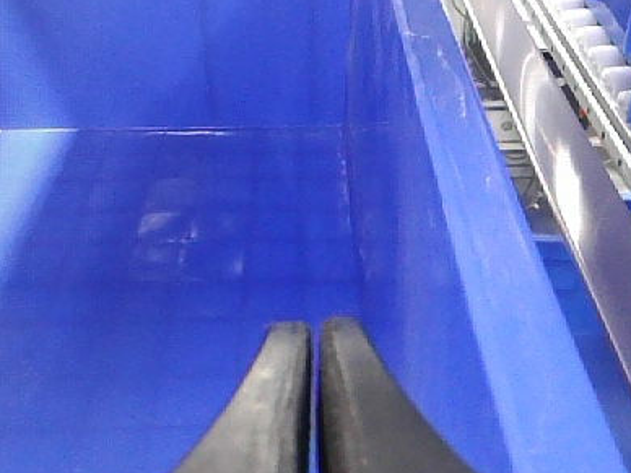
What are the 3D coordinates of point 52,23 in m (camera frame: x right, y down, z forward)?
(-0.162, -0.131, 0.489)

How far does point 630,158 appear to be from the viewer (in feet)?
1.735

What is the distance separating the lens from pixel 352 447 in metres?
0.085

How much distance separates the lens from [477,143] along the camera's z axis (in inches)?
8.13

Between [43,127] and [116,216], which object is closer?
[116,216]

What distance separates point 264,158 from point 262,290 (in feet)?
0.404

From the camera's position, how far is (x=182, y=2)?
48.1cm

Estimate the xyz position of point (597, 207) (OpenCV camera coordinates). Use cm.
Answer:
(14.8, -1.6, 42.6)

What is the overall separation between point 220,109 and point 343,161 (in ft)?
0.304

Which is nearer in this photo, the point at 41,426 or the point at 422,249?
the point at 422,249

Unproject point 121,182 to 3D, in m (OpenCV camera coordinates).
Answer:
(-0.118, -0.033, 0.487)

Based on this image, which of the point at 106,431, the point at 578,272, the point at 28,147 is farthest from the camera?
the point at 28,147

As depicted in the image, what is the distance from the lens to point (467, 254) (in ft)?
0.563

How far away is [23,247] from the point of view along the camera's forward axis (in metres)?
0.438

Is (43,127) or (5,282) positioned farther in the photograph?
(43,127)

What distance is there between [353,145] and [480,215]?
27.1cm

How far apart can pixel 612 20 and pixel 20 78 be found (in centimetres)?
45.5

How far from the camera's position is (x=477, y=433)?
0.506 ft

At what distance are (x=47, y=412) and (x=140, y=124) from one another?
0.237 meters

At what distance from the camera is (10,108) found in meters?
0.526

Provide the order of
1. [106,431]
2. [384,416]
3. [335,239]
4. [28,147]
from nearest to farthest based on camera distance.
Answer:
[384,416], [106,431], [335,239], [28,147]

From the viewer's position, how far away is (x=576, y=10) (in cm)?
68.8

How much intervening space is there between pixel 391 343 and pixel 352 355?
18.7 centimetres
